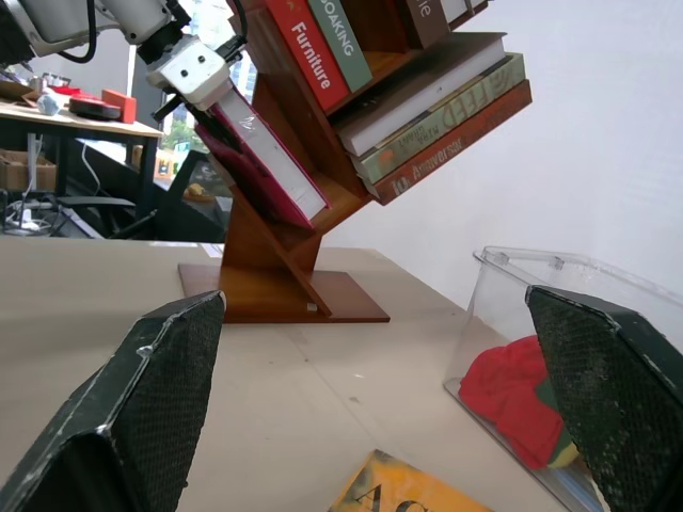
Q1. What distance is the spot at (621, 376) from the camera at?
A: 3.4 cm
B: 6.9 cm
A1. B

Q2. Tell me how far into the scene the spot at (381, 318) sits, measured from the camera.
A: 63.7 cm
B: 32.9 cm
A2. A

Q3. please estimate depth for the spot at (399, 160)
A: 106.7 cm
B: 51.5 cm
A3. B

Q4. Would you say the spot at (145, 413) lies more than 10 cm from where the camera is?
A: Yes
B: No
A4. B

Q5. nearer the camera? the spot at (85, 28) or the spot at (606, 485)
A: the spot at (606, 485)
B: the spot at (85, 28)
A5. A

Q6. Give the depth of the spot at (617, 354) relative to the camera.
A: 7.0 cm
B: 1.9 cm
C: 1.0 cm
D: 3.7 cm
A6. A

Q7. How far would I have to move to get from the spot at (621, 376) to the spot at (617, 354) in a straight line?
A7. 0.3 cm

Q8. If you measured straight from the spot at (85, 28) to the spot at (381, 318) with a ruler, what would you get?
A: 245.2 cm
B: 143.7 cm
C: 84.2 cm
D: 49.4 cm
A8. D

